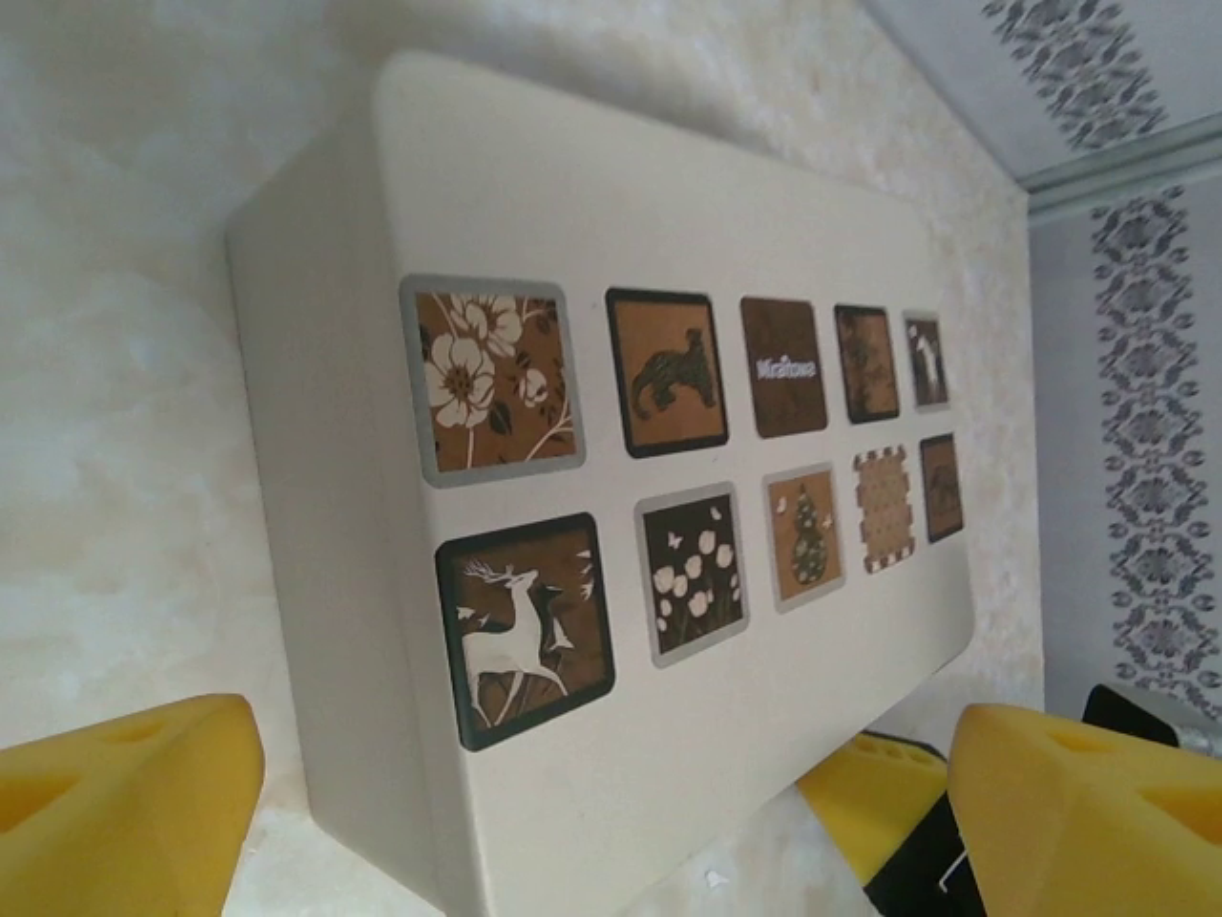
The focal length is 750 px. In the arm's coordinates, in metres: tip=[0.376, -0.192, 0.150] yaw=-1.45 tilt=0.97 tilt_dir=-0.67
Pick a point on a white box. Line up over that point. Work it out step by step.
White box: pixel (472, 172)
Where the gripper would land: (218, 660)
Error right in the image ≈ 0.008 m
Error up in the image ≈ 0.097 m
Image right, in the arm's axes = (cos(yaw), sin(yaw)) = (cos(-1.45), sin(-1.45)) = (0.121, -0.993)
Image up, in the arm's axes = (-sin(yaw), cos(yaw)) = (0.993, 0.121)
Move = error right × image right + error up × image up = 0.008 × (0.121, -0.993) + 0.097 × (0.993, 0.121) = (0.097, 0.004) m
Goal = tip + move = (0.376, -0.192) + (0.097, 0.004) = (0.473, -0.188) m
Length of the move = √(0.097² + 0.004²) = 0.097 m
Lined up before the move (within 0.02 m)? 0.097 ≥ 0.02, so no
